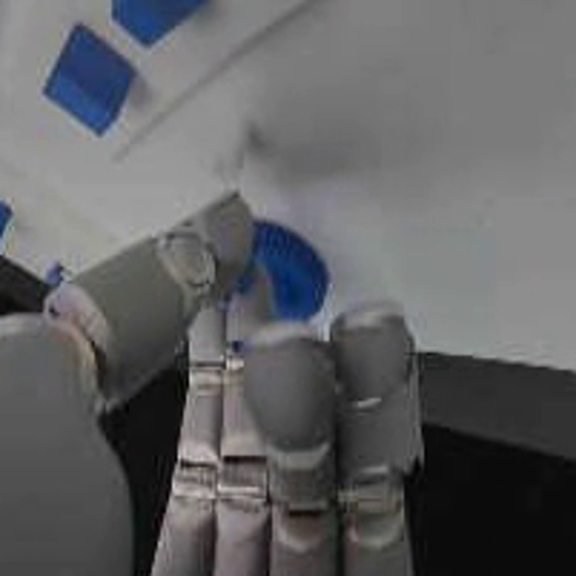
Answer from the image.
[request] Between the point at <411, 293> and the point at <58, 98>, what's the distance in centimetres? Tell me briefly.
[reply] The distance is about 15.5 centimetres.
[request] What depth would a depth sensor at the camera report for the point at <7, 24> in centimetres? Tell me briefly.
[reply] I'd say 10.5 centimetres.
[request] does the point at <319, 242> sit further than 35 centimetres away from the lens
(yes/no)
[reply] No
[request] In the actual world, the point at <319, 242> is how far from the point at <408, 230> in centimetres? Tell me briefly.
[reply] About 4.1 centimetres apart.
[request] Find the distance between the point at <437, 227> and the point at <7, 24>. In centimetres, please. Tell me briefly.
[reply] I get 16.0 centimetres.
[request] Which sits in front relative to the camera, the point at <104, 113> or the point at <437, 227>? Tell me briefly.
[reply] The point at <104, 113>, I think.
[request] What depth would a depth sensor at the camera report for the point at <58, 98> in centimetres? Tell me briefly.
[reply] I'd say 9.7 centimetres.
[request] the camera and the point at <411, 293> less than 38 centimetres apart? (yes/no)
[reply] Yes
